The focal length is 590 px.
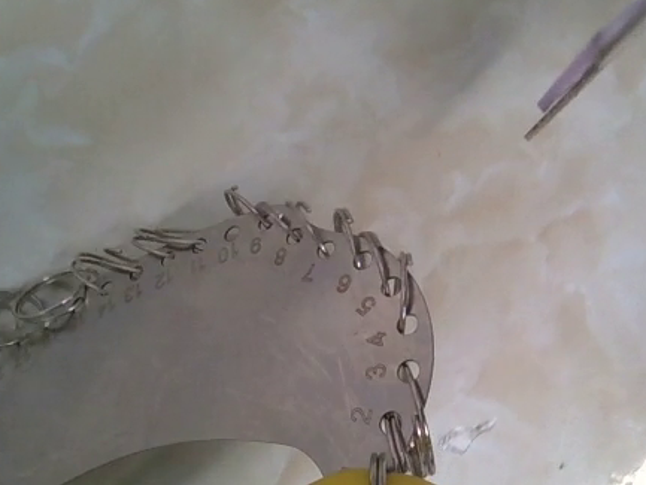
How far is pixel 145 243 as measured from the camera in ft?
0.586

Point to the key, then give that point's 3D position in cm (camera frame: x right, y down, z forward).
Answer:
(593, 52), at (8.8, -6.1, 18.8)

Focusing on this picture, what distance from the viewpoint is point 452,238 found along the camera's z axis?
0.177 meters

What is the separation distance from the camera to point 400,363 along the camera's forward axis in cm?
15.0

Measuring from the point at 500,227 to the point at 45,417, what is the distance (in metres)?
0.143

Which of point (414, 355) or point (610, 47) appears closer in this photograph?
point (414, 355)

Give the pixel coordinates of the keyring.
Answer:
[169,242]

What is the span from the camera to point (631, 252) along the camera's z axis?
0.571 ft

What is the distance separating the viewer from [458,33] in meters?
0.190

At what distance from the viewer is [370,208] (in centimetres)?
17.9

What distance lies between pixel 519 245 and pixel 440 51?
0.219 ft

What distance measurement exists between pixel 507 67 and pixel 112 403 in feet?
0.513

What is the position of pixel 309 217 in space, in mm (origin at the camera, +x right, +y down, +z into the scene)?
(-4, -7, 179)

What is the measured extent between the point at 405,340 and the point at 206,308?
0.057m

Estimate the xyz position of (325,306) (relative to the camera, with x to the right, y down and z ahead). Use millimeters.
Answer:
(1, 18, 161)

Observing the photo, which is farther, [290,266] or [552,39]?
[552,39]

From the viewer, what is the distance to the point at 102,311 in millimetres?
173

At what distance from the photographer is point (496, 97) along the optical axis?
0.608 ft
